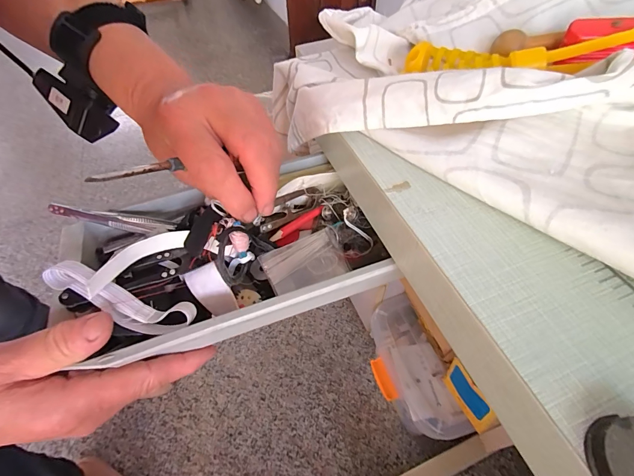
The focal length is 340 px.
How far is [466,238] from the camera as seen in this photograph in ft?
0.585

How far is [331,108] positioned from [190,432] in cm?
81.6

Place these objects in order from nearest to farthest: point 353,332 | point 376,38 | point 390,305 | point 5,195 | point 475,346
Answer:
point 475,346 < point 376,38 < point 390,305 < point 353,332 < point 5,195

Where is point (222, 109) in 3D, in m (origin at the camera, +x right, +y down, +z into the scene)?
(-0.059, -0.080, 0.209)

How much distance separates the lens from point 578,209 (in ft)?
0.514

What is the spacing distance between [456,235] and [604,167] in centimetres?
7.9

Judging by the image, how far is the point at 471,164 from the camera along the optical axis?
185mm

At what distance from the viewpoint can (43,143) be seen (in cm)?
136.2

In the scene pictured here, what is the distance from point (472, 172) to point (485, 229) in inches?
1.25

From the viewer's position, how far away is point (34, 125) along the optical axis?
1420 millimetres

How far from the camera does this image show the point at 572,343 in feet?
0.466

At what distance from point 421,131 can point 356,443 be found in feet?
2.483

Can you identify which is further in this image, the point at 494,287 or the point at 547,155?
the point at 547,155

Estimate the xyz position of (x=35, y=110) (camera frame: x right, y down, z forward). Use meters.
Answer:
(-1.239, -0.560, 1.481)

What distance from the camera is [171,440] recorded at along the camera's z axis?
29.93 inches

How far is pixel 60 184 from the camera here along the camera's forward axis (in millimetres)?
1257

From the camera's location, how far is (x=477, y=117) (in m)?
0.190

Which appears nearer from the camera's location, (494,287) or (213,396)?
(494,287)

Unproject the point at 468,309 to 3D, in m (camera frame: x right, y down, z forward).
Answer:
(0.069, 0.033, 0.154)

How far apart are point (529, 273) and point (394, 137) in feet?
0.359

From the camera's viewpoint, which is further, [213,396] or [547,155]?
[213,396]

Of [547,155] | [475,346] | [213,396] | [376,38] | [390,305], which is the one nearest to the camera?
[475,346]

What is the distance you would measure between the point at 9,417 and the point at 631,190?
1.078ft
